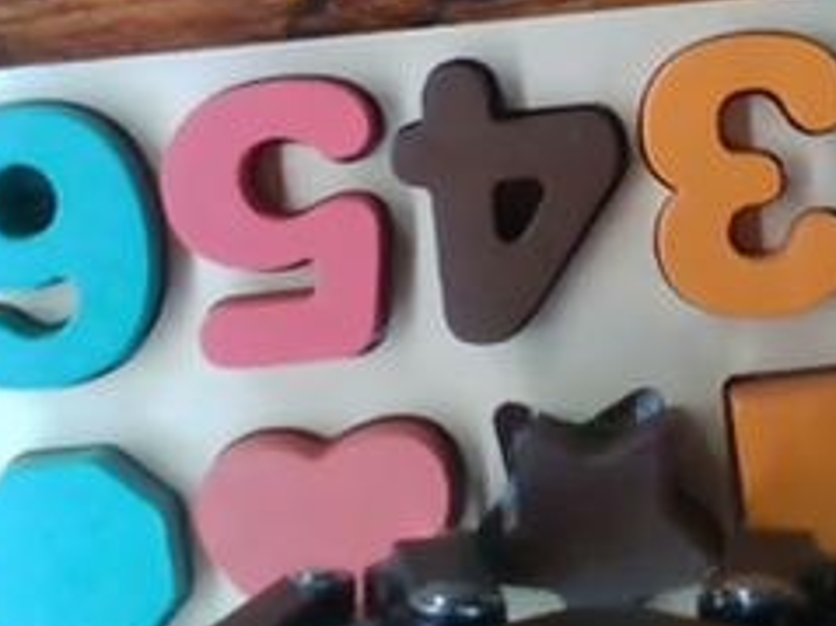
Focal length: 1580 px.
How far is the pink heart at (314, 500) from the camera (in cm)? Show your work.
Actual size ≈ 4.2 cm
Endpoints: (198, 524), (455, 473)
Apparent size = √((455 − 198)² + (524 − 473)²) = 262 px
Distance = focal length × actual size ÷ apparent size = 1580 × 4.2 ÷ 262 = 25.3 cm
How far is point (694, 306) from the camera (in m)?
0.25
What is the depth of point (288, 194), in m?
0.25
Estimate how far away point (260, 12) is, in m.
0.27
